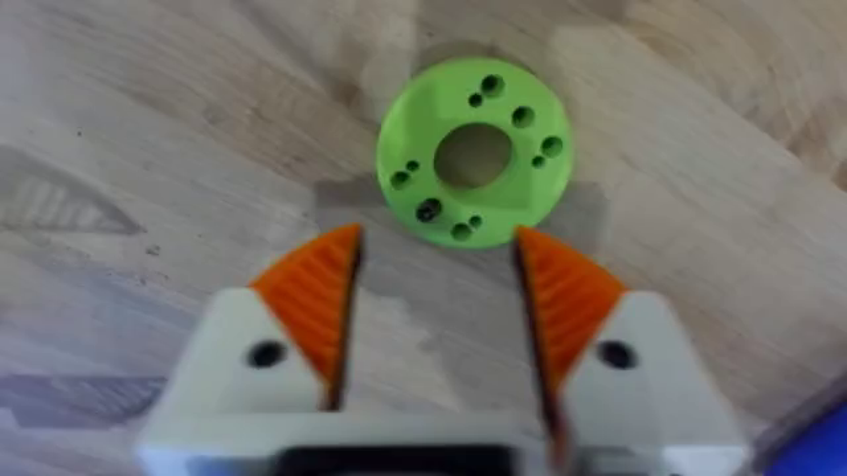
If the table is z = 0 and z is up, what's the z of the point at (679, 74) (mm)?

0 millimeters

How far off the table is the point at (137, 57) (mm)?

0 millimeters

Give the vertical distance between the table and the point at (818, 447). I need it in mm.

20 millimeters

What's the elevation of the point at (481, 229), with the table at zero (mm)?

19 millimeters

